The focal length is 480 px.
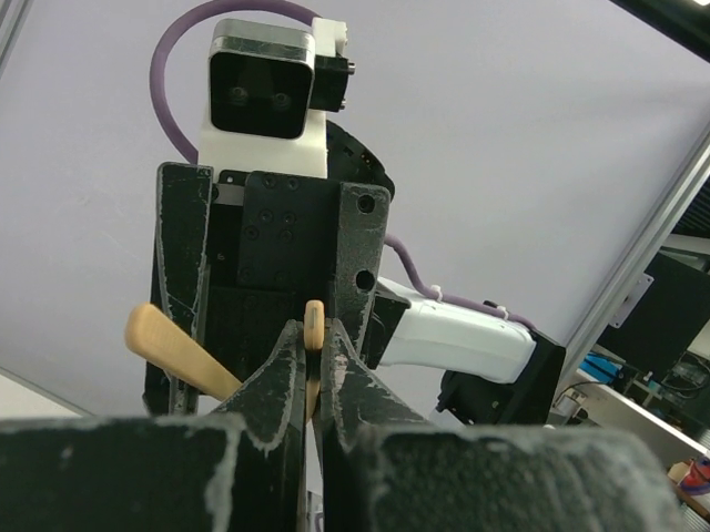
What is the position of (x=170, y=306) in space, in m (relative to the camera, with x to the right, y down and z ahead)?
(-0.067, 0.015, 0.168)

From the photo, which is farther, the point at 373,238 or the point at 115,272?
the point at 115,272

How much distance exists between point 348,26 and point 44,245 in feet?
1.940

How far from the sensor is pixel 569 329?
0.818m

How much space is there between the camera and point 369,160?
0.286m

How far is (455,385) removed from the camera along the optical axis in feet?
1.683

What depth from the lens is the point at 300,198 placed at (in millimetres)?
205

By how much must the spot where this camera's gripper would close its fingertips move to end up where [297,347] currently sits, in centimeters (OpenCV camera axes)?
(-0.1, 0.1, -3.4)

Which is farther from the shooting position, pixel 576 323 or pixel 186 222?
pixel 576 323

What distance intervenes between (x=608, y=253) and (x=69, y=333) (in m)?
0.899

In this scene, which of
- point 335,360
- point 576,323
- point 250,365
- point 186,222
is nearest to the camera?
point 335,360

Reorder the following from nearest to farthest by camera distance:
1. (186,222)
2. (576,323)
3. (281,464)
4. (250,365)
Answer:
(281,464) < (186,222) < (250,365) < (576,323)

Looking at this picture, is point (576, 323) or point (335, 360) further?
point (576, 323)

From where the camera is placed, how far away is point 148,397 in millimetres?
197

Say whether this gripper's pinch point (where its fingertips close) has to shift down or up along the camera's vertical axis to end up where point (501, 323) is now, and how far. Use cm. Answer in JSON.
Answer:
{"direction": "down", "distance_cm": 3.4}

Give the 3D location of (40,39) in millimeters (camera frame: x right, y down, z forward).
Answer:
(-478, -345, 689)

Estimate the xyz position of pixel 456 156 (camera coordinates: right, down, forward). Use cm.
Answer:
(15.6, -17.0, 75.8)

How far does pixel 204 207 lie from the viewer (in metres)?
0.184

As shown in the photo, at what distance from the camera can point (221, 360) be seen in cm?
20.3

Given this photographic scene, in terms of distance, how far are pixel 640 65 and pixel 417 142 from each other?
0.358 metres

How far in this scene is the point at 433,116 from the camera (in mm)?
746

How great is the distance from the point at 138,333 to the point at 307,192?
9.7 cm

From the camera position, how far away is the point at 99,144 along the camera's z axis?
2.368ft

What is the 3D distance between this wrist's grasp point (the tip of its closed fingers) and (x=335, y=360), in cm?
4.6

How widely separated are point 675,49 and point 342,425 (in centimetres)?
91.4

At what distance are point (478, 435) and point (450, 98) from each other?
77.0cm

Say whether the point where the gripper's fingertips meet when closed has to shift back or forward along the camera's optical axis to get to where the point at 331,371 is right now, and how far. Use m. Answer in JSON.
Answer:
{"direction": "back", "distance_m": 0.051}
